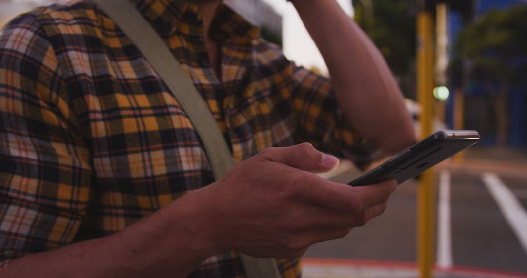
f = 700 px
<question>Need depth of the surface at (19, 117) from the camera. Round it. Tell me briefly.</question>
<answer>Around 64 centimetres.</answer>
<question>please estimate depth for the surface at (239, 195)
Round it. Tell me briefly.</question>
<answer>Estimated at 58 centimetres.</answer>
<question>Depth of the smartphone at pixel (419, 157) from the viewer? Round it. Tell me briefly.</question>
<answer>56 centimetres from the camera.</answer>
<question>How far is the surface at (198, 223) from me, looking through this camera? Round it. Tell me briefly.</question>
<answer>Roughly 60 centimetres from the viewpoint.</answer>
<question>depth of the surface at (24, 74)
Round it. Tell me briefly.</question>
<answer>About 65 centimetres.</answer>
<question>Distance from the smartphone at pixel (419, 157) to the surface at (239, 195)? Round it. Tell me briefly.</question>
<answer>I'd say 15 centimetres.</answer>
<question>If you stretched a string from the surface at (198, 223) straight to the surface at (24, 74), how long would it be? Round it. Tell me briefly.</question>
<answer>About 22 centimetres apart.</answer>
